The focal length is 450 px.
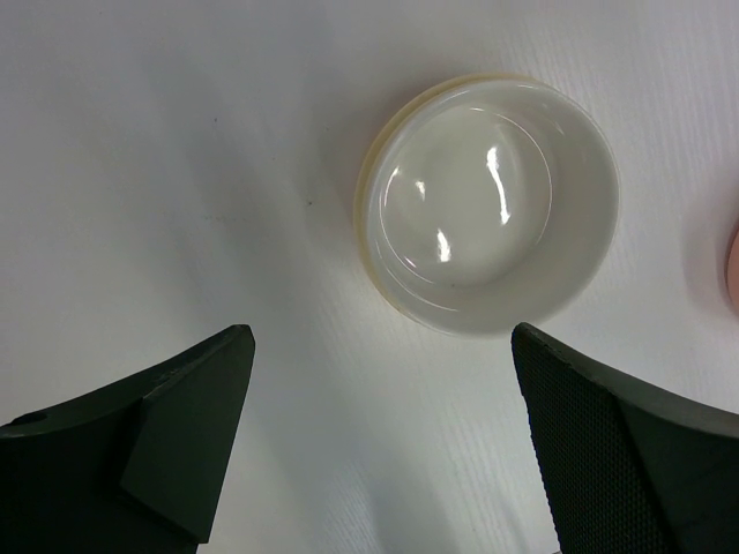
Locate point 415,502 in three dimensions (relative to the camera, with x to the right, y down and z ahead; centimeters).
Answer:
(2.7, 15.1, 30.1)

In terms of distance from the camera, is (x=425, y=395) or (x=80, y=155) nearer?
(x=80, y=155)

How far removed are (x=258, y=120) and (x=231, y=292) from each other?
90 mm

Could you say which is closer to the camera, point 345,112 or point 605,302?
point 345,112

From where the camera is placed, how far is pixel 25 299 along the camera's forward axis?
233 mm

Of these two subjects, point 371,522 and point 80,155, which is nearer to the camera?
point 80,155

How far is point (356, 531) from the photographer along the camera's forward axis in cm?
30.4

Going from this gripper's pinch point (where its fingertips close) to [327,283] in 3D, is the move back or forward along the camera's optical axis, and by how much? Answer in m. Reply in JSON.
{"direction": "forward", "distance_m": 0.096}

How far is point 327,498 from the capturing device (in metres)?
0.293

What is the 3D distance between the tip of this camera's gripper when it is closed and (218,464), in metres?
0.060

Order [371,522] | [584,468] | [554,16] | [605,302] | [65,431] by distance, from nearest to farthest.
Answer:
[65,431]
[584,468]
[554,16]
[605,302]
[371,522]

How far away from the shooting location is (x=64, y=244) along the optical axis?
8.89 inches

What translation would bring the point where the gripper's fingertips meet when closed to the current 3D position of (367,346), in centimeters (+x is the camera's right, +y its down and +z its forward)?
(-0.5, 2.1, 11.0)

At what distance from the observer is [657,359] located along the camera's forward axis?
0.920 ft

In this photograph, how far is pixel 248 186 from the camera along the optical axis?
0.225 meters

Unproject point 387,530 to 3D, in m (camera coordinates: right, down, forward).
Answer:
(0.008, 0.173, 0.306)

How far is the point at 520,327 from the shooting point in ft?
0.477

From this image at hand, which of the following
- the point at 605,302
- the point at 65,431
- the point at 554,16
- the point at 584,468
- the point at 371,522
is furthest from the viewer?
the point at 371,522

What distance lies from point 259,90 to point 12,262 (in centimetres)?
15.3

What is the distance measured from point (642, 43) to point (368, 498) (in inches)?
11.96

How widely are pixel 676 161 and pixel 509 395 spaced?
16.2 cm

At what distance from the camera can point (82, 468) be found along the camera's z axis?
0.221ft

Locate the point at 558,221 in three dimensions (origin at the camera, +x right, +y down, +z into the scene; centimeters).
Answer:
(9.0, -2.8, 22.1)

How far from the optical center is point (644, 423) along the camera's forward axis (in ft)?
0.240

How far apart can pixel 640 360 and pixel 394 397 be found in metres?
0.156

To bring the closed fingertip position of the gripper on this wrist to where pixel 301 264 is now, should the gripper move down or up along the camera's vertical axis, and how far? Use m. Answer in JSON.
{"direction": "up", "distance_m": 0.026}

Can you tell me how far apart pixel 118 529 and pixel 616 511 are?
0.089 metres
